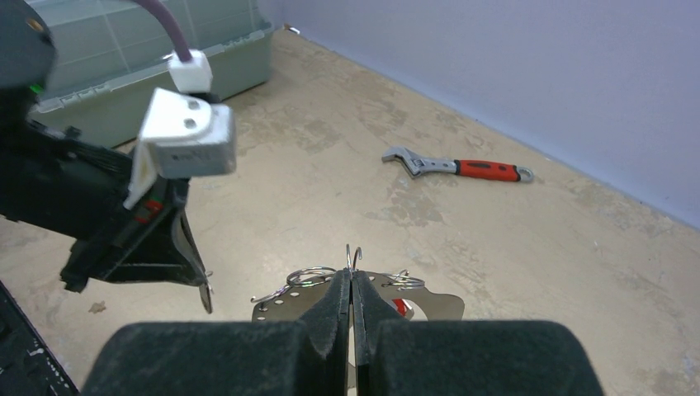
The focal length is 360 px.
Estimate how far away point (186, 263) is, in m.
0.28
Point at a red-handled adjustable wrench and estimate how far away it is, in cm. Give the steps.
Pixel: (482, 169)
Edges: (382, 158), (528, 181)
Size in the image = sqrt((528 - 382)**2 + (181 - 158)**2) = 148 px
Actual size ~ 24.8 cm
Distance = focal length * actual size / size in the image = 360 * 24.8 / 148 = 60.3 cm
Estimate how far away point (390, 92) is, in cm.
74.5
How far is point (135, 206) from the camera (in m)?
0.21
